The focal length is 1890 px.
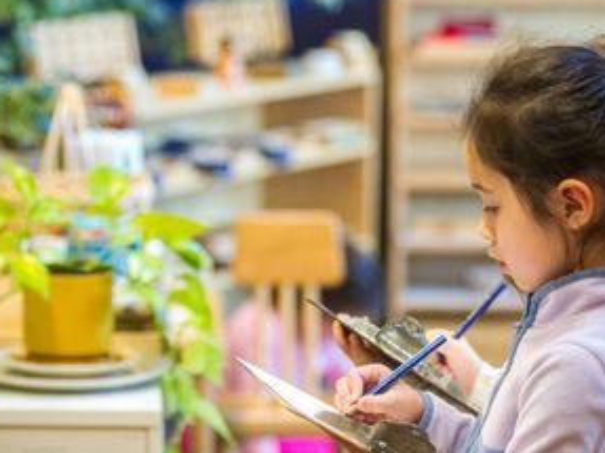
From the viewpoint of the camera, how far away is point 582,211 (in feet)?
6.68

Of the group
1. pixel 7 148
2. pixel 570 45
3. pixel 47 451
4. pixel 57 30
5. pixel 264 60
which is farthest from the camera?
pixel 264 60

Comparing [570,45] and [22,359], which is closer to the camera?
[570,45]

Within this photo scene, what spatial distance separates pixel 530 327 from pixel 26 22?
181 inches

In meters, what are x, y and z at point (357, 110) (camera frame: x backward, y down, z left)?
(-7.67, -0.47, -0.22)

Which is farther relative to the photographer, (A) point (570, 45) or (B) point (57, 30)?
(B) point (57, 30)

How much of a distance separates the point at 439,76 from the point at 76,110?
4827 mm

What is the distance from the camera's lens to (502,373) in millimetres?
2148

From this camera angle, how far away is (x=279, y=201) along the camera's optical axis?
7.48 m

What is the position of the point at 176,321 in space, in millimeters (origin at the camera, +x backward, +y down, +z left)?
(-3613, 181, 242)

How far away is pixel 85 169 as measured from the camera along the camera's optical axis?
3635mm

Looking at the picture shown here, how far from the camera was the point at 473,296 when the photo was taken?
7908 millimetres

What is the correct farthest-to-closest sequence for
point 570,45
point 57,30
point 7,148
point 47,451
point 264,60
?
point 264,60
point 57,30
point 7,148
point 47,451
point 570,45

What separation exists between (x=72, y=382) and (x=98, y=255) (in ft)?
0.73

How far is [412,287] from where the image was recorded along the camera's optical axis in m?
8.30

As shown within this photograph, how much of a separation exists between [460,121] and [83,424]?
0.99 metres

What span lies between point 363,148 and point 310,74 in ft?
1.28

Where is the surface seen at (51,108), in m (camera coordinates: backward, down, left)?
(-4.46, -0.28, 0.59)

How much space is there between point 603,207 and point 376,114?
598cm

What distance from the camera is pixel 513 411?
2.03 m

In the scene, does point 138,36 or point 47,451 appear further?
point 138,36

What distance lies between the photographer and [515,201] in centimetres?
206

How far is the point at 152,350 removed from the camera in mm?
3310
